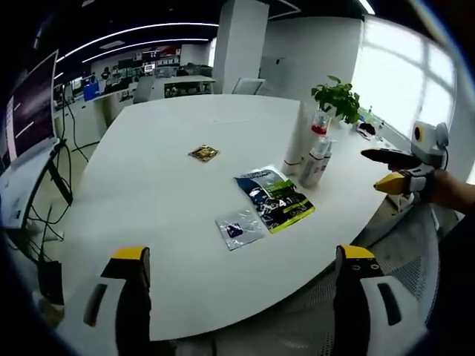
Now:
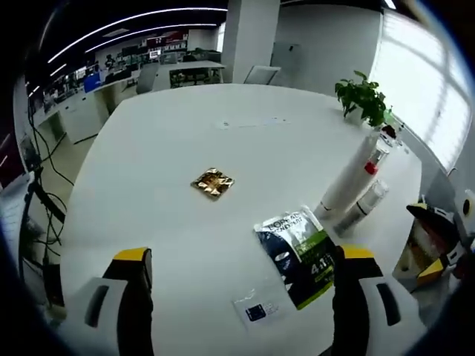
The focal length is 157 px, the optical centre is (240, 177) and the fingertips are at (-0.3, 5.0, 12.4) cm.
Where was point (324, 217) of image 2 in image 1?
[290, 174]
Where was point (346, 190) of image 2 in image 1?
[300, 146]
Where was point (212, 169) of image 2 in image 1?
[204, 146]
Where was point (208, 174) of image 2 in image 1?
[201, 148]
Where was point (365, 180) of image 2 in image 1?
[315, 138]
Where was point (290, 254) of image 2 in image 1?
[260, 191]
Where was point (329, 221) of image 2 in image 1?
[294, 177]
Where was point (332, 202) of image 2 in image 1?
[291, 157]
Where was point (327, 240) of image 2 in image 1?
[292, 187]
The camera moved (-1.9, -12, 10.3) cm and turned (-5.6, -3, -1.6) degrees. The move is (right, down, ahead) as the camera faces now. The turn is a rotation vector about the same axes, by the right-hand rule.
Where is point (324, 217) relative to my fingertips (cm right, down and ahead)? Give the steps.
Match in image 1: (290, 174)
Lens distortion: too large to triangulate
Estimated depth ≈ 27.0 cm
Right of the camera ≈ 16.5 cm
Down from the camera ≈ 7.9 cm
From the fingertips = (right, down, depth) - fingertips = (16.5, 7.9, 27.0) - (-0.3, 5.0, 12.4) = (16.8, 2.9, 14.6) cm
Between the fingers? no
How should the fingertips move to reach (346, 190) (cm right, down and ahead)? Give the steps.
Match in image 1: (300, 146)
Lens distortion: too large to triangulate
Estimated depth ≈ 21.5 cm
Right of the camera ≈ 17.4 cm
Down from the camera ≈ 2.3 cm
From the fingertips = (right, down, depth) - fingertips = (17.4, 2.3, 21.5) - (-0.3, 5.0, 12.4) = (17.7, -2.7, 9.1) cm
Between the fingers? no
